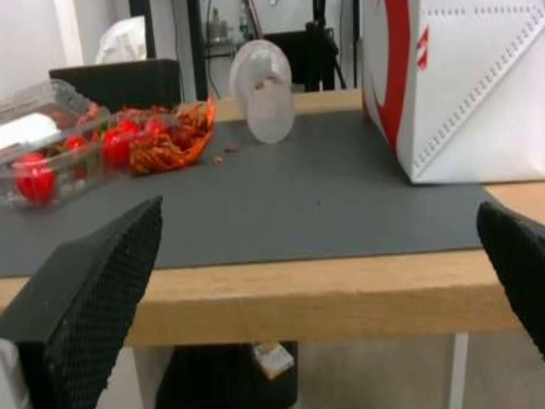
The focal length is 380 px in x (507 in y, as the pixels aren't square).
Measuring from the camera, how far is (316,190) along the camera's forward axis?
30.7 cm

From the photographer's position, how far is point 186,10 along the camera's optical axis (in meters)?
1.418

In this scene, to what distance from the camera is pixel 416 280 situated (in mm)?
192

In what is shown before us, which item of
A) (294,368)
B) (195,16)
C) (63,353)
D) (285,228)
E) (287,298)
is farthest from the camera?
(195,16)

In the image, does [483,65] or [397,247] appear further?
[483,65]

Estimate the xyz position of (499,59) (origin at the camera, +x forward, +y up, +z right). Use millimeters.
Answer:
(263, 78, 163)

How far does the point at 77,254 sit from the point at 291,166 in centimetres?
28.9

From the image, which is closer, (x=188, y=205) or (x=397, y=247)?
(x=397, y=247)

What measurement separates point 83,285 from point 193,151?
0.331 metres

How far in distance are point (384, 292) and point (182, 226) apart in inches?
5.97

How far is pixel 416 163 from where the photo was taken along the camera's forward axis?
0.283m

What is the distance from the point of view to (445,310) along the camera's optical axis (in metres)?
0.185

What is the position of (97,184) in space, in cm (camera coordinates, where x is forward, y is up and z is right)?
(37.4, 1.5, -17.0)

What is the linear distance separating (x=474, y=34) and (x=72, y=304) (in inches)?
10.97

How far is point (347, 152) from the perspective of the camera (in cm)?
39.0

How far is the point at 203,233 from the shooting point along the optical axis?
0.260 meters

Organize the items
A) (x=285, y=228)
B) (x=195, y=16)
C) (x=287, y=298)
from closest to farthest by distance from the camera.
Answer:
(x=287, y=298) < (x=285, y=228) < (x=195, y=16)

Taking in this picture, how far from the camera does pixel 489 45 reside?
0.857 feet

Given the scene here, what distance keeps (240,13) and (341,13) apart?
0.743m

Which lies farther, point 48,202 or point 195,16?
point 195,16

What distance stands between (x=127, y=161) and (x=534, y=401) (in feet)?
4.078

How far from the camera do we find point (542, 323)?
0.092m

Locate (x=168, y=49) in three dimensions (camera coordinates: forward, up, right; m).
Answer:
(1.189, 0.363, -0.324)
